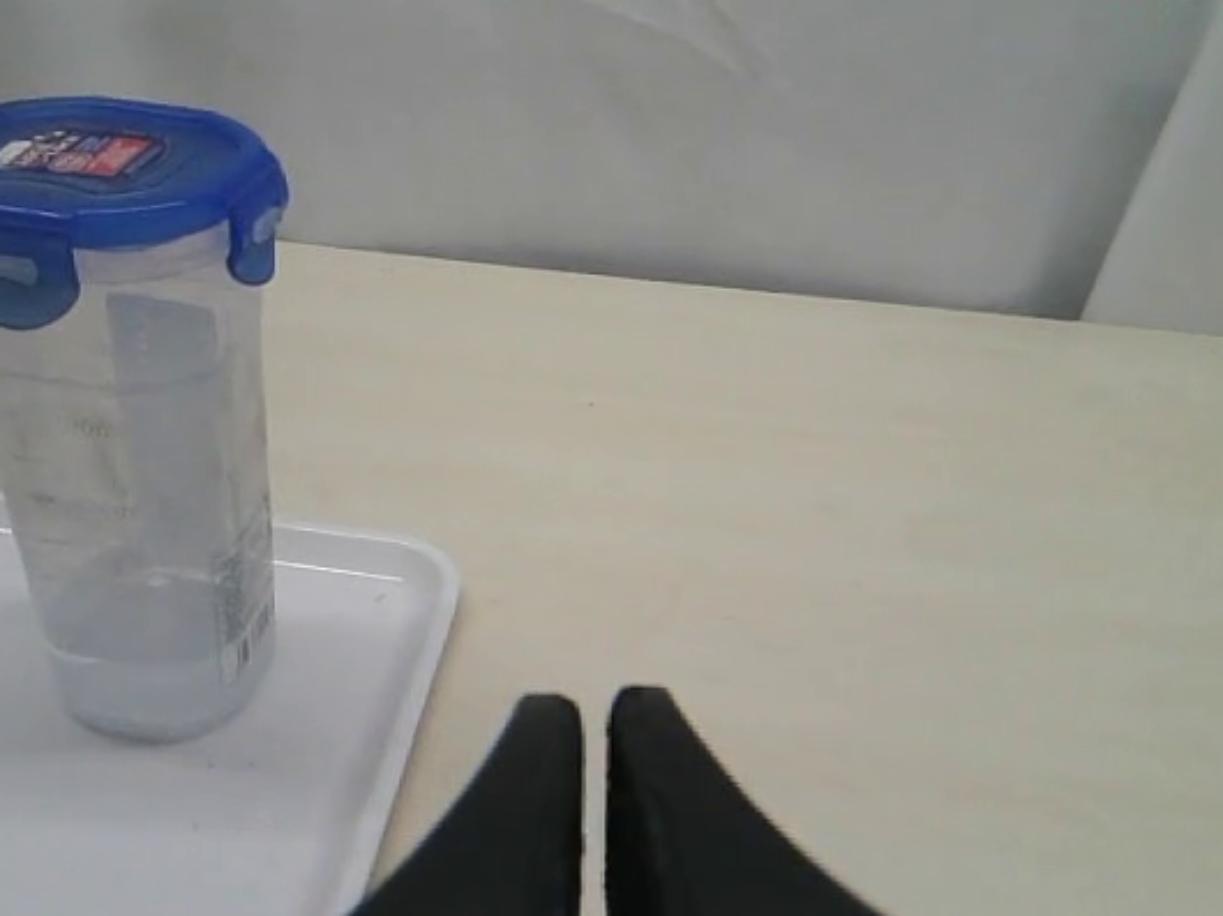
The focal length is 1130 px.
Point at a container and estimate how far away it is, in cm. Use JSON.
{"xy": [98, 231], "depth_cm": 24.8}
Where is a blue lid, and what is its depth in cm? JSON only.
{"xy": [14, 185], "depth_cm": 25.6}
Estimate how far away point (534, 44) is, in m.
0.68
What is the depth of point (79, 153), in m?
0.28
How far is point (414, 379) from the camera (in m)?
0.58
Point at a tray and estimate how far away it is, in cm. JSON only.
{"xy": [40, 887], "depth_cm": 31.5}
